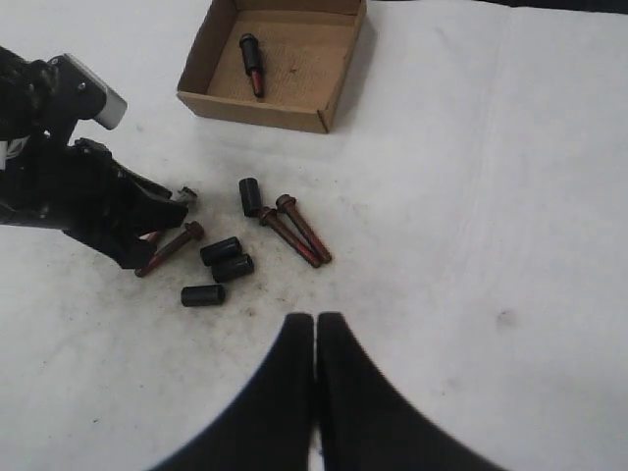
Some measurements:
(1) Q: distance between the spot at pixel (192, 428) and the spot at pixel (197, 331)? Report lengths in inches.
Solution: Around 3.0 inches
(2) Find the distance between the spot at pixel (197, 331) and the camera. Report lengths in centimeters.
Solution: Around 42.2 centimeters
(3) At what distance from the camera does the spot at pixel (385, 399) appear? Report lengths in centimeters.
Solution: Around 7.9 centimeters
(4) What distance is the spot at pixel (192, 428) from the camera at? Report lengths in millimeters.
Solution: Around 392 millimeters
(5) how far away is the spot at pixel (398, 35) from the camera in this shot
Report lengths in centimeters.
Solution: Around 49.1 centimeters
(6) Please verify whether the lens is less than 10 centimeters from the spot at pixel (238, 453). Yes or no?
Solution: Yes
